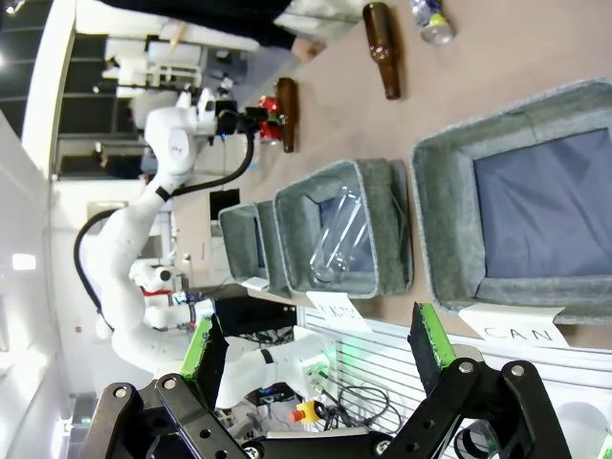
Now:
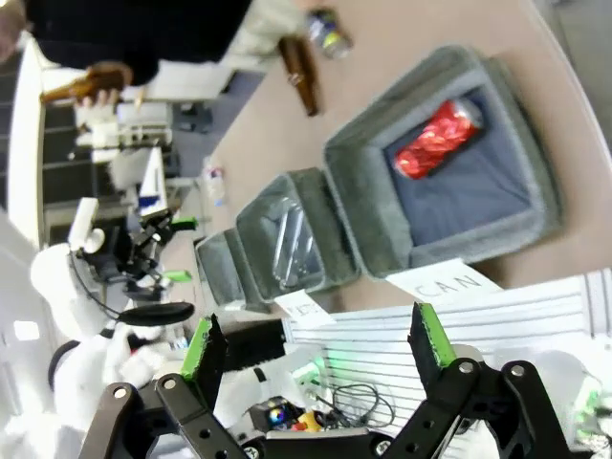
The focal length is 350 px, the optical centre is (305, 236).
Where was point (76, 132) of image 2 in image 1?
[104, 65]
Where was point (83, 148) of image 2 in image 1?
[109, 83]
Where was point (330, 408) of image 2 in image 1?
[333, 403]
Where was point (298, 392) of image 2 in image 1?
[304, 382]
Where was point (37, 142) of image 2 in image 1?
[62, 70]
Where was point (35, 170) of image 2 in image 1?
[56, 98]
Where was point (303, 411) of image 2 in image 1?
[304, 399]
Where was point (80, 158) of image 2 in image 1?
[104, 92]
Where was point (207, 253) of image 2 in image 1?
[230, 219]
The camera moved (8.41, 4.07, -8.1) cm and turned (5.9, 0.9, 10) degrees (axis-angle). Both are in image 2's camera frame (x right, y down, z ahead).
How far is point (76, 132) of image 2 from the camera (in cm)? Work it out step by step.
In image 1: (104, 65)
Lens distortion: too large to triangulate
Estimated depth ~ 463.9 cm
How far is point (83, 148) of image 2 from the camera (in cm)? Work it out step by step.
In image 1: (109, 83)
Lens distortion: too large to triangulate
Estimated depth ~ 459.7 cm
